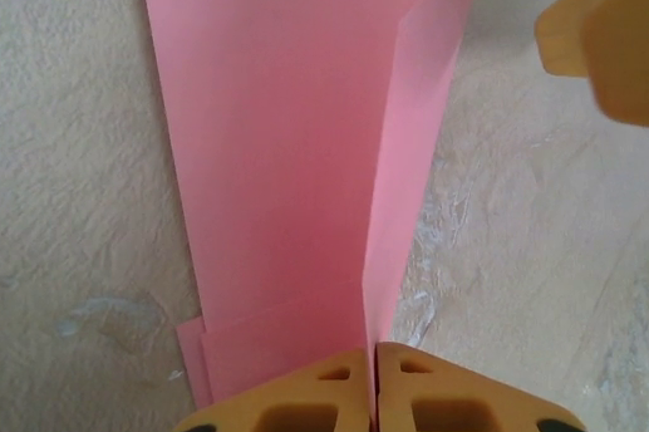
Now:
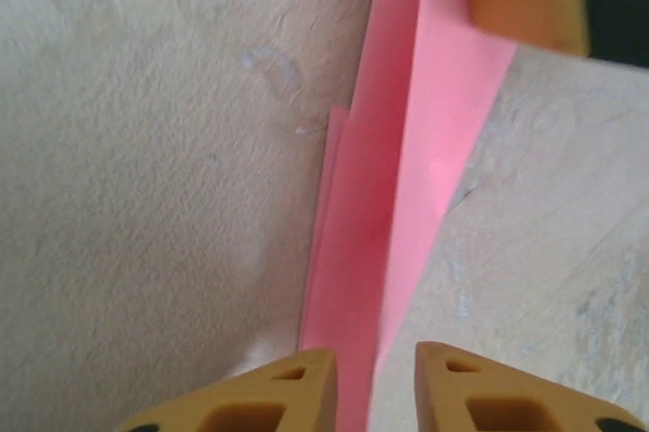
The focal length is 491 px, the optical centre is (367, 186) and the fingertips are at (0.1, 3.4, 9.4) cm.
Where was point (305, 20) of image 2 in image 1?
[144, 234]
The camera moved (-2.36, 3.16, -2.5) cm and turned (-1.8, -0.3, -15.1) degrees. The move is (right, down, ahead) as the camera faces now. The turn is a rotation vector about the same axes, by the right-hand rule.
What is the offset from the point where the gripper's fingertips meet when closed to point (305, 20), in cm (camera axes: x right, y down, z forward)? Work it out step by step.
In image 1: (144, 234)
Lens distortion: small
Corrected for the turn = (144, 234) rotated by (1.8, 0.3, 15.1) degrees = (144, 159)
Disparity in x = 144 - 305 = -161 px
Pixels from centre = 144 - 367 = -223 px
Depth = (focal length × move right - pixels from centre × move ahead) / disparity = (491 × (-2.36) - (-223) × (-2.5)) / (-161) = (-1158.76 - 557.5) / (-161) = -1716.26 / (-161) = 10.7 cm
Right of the camera = (x - centre x) × depth / focal length = (305 - 367) × 10.7 / 491 = -1.4 cm
Down from the camera = (y - centre y) × depth / focal length = (20 - 186) × 10.7 / 491 = -3.6 cm
Offset = (right, down, depth) - fingertips = (-1.4, -3.6, 10.7) - (0.1, 3.4, 9.4) = (-1.5, -7.0, 1.3) cm
Is that point where the fingertips would close? no
